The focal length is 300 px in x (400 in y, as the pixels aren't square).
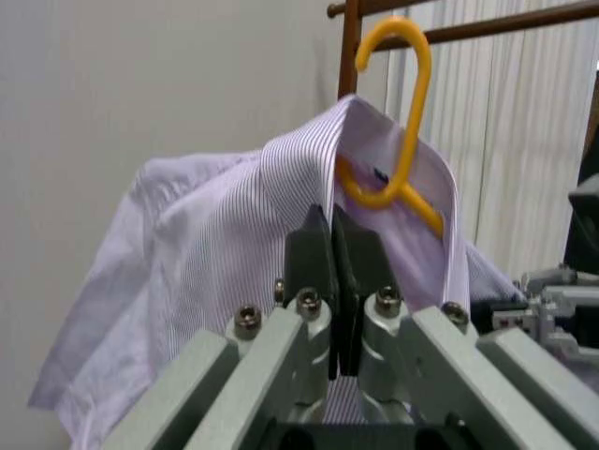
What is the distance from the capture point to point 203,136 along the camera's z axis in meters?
0.628

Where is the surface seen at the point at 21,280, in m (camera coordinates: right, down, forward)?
(-0.413, 0.061, 0.454)

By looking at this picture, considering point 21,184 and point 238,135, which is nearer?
point 21,184

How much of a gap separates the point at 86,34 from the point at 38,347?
37.6 centimetres

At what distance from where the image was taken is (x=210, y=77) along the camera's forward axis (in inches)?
24.42

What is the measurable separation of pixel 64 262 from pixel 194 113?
298mm

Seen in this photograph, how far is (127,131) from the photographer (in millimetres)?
527

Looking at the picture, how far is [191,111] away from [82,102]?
0.182m

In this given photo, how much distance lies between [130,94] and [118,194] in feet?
0.433

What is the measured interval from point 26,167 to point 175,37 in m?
0.286

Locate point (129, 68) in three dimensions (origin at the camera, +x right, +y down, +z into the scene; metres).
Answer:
(-0.284, -0.202, 0.514)

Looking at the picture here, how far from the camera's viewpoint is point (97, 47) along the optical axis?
475 mm

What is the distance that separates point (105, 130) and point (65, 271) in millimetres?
184

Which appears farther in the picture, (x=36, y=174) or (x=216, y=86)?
(x=216, y=86)

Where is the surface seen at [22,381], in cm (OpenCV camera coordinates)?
(-42.8, 18.0, 47.3)

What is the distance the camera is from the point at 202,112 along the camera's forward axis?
619mm

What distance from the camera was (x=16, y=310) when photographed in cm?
45.5

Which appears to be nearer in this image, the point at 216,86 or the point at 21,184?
the point at 21,184

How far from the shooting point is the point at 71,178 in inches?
18.89

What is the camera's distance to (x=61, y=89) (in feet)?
1.490

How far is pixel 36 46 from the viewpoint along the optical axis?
0.425 m
